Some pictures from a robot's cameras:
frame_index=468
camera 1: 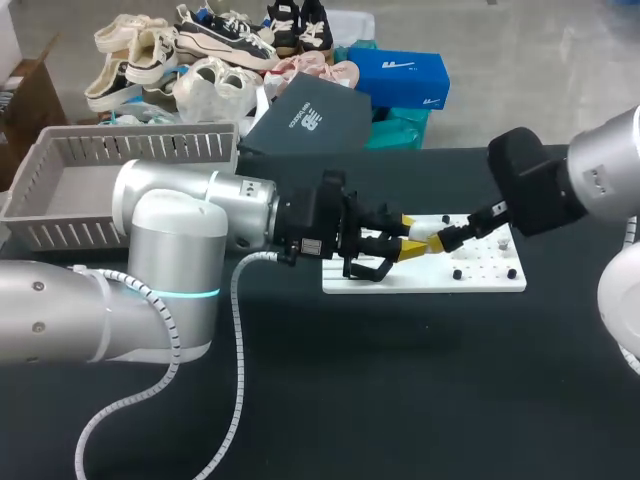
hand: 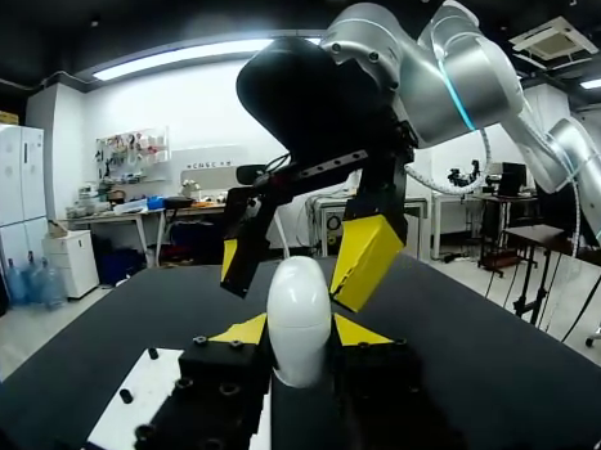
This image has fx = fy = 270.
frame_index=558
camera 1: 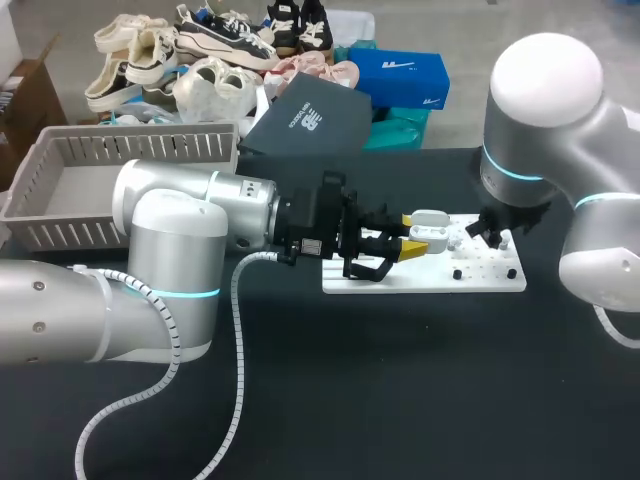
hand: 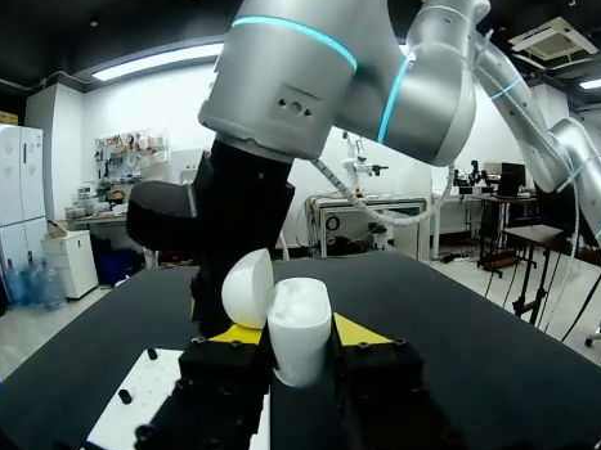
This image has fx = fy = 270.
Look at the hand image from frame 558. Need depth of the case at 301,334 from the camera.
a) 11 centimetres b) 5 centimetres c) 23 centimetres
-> a) 11 centimetres
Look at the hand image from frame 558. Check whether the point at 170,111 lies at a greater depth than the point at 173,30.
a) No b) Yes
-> b) Yes
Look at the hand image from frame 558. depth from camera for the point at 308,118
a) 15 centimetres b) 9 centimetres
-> a) 15 centimetres
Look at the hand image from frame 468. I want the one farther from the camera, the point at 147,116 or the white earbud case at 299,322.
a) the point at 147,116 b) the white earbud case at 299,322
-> a) the point at 147,116
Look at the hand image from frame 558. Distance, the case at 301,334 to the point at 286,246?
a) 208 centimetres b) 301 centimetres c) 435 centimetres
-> b) 301 centimetres
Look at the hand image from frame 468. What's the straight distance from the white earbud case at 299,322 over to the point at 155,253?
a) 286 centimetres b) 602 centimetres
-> a) 286 centimetres
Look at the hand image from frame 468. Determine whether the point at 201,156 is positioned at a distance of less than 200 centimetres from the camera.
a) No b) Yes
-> a) No
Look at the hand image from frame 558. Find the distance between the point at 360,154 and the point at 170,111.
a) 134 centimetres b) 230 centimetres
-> b) 230 centimetres
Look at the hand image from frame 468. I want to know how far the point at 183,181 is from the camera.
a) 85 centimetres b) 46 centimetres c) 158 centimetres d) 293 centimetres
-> d) 293 centimetres
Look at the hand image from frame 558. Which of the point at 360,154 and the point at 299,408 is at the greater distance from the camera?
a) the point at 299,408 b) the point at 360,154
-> b) the point at 360,154
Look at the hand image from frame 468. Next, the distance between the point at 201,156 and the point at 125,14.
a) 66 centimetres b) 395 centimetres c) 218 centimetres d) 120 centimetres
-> c) 218 centimetres
